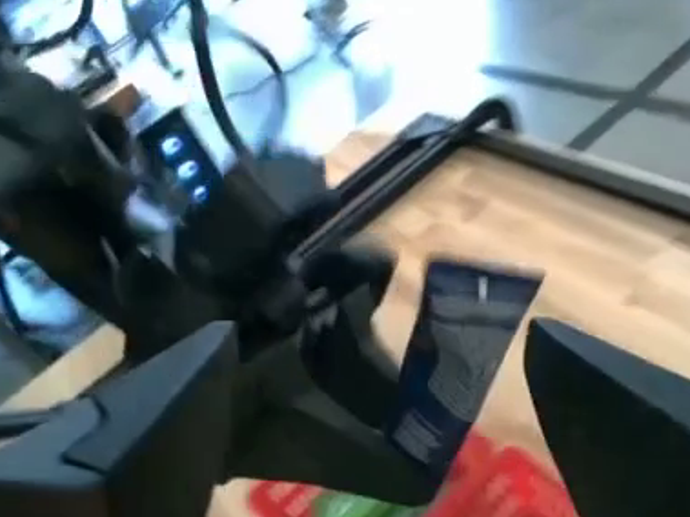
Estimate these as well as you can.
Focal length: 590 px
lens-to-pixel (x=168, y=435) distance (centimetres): 7
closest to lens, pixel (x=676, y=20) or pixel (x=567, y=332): pixel (x=567, y=332)
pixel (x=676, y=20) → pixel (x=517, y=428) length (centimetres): 249
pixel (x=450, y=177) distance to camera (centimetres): 69
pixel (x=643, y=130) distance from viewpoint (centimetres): 198
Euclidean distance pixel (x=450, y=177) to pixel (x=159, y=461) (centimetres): 65
